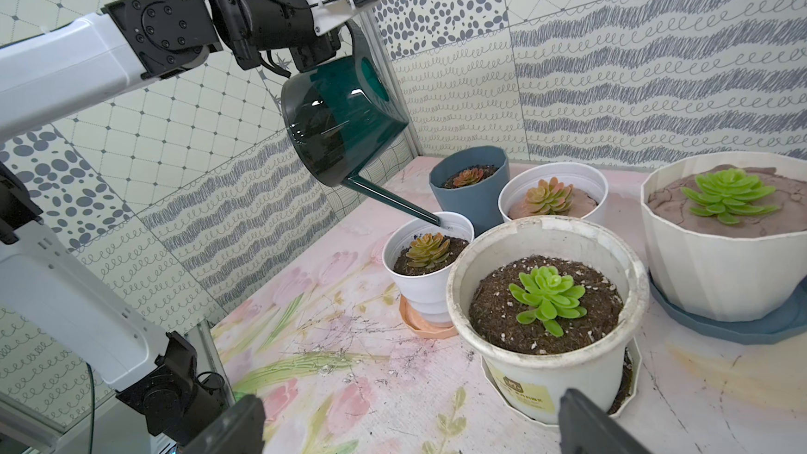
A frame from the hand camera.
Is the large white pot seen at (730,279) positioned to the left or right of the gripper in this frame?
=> For the large white pot seen at (730,279), it's right.
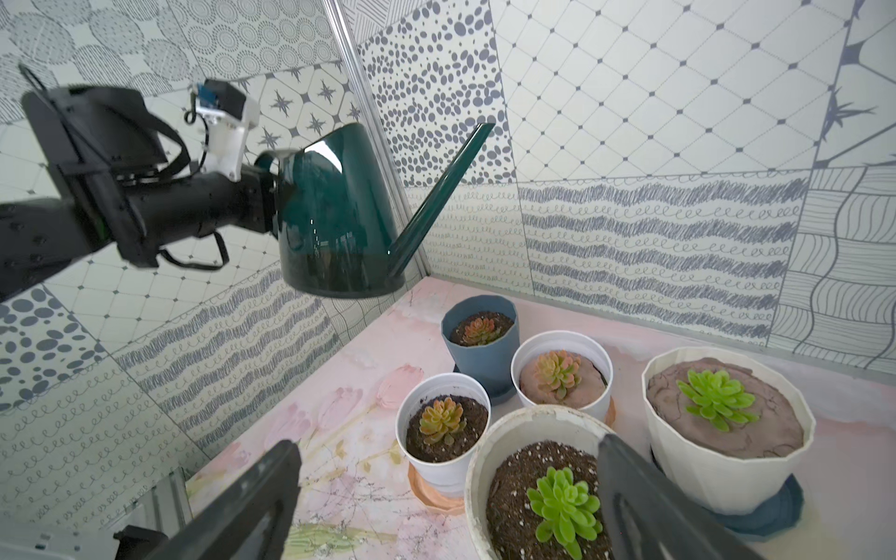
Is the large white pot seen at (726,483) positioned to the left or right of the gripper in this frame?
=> For the large white pot seen at (726,483), it's right.
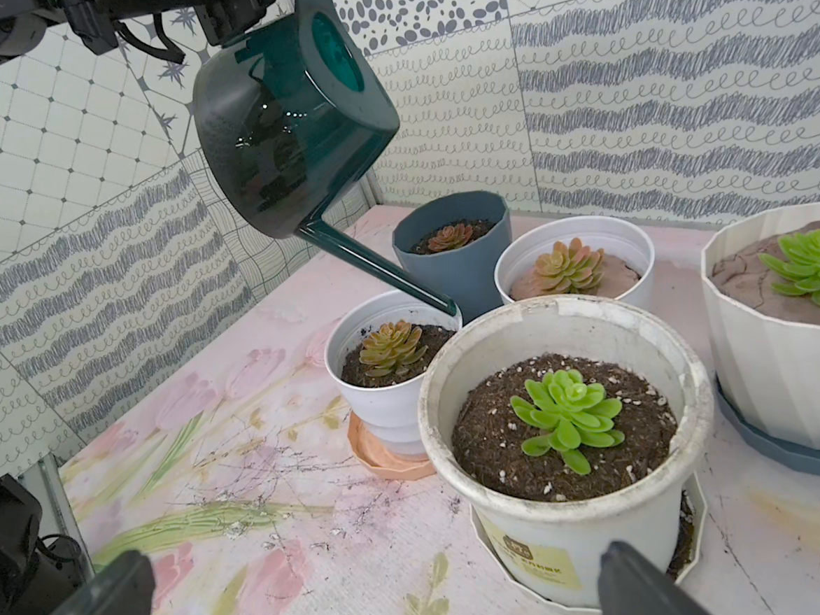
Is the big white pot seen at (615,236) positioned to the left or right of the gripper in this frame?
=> For the big white pot seen at (615,236), it's right.
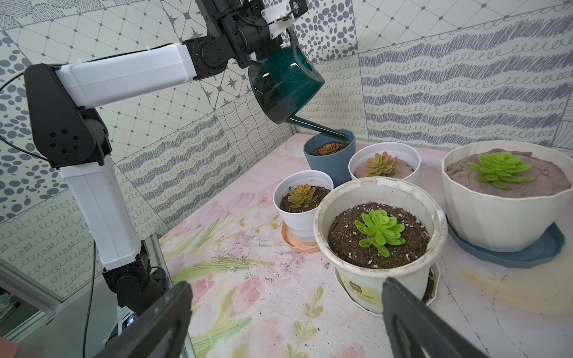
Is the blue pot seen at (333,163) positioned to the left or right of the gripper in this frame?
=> For the blue pot seen at (333,163), it's right.
